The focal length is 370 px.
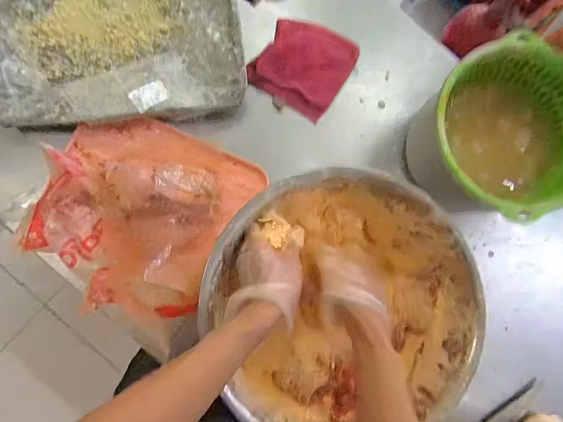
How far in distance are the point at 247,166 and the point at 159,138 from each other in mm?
143

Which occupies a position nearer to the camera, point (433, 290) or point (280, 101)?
point (433, 290)

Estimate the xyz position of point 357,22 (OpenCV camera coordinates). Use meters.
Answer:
(0.136, -0.336, 0.655)

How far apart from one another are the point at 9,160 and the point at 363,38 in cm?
97.4

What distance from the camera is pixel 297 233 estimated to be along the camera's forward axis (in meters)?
0.494

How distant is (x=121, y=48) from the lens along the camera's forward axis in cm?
58.9

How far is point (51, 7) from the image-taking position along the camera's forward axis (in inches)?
23.02

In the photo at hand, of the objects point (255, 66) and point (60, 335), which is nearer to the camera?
point (255, 66)

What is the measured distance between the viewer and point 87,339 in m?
1.511

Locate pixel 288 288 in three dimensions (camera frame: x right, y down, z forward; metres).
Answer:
(0.007, 0.088, 0.415)

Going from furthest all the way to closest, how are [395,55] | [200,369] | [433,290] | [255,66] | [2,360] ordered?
[2,360], [395,55], [255,66], [433,290], [200,369]

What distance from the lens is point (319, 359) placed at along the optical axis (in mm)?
503

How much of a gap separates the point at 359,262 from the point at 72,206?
0.431 metres

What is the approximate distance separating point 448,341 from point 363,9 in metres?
0.576

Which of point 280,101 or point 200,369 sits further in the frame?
point 280,101

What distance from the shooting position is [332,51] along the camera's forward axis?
0.592 m

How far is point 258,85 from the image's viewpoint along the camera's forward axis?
594 millimetres

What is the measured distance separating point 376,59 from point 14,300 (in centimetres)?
148.7

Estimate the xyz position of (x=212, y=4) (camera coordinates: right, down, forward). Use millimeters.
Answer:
(-113, -338, 599)

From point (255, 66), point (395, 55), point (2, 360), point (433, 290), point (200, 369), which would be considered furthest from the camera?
point (2, 360)

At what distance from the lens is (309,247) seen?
1.803 feet

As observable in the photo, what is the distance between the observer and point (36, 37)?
1.860 feet

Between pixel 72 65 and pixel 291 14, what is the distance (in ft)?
1.220
